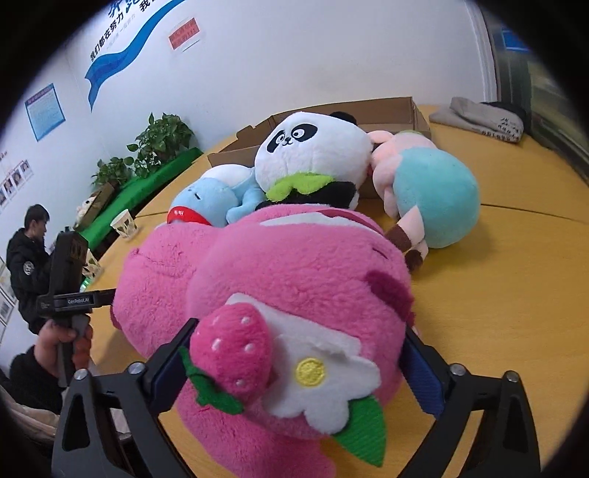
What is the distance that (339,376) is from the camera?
2.83 inches

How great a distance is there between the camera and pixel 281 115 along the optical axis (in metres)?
0.639

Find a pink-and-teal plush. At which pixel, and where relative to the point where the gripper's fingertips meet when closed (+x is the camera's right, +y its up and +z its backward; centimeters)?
(423, 184), offset (11.6, 9.9, -4.7)

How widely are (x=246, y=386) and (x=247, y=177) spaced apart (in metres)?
0.325

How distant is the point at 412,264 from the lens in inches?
7.81

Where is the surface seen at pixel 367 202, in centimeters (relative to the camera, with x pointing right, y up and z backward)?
(10.8, 7.5, -32.0)

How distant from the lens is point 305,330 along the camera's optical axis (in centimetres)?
8.3

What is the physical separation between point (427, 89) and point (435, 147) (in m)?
0.855

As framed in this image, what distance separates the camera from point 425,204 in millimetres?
177

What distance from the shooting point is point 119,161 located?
1570 mm

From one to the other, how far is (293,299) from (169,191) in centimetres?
77.6

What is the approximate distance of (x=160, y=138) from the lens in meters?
1.062

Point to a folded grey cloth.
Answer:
[479,118]

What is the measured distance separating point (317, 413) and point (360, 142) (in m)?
0.273

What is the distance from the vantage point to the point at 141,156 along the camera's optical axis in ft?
3.555

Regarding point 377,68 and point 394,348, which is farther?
point 377,68

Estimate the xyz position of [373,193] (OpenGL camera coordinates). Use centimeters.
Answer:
(11.5, 8.8, -31.4)

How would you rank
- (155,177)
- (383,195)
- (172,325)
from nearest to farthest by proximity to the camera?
(172,325), (383,195), (155,177)

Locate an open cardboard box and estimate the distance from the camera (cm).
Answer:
[387, 110], 52.2 cm

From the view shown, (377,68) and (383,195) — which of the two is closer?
(383,195)
